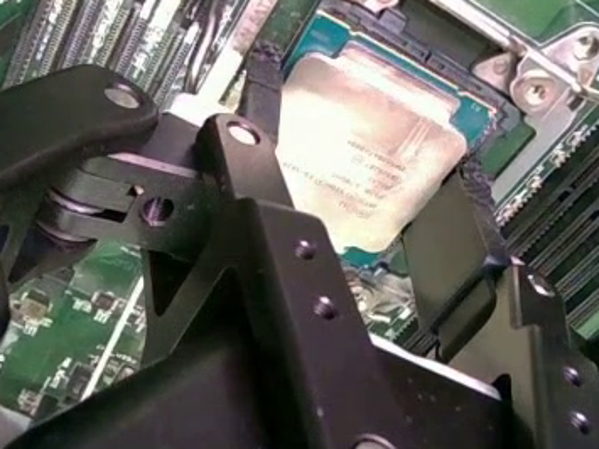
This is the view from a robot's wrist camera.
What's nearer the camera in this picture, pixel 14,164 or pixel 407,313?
pixel 14,164
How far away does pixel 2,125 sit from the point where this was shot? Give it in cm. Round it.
9 centimeters
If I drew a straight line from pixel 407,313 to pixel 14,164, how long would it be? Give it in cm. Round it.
13 centimeters
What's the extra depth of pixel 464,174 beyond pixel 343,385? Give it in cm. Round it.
8 centimeters
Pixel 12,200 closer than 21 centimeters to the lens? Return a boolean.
true
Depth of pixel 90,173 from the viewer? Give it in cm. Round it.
10 centimeters
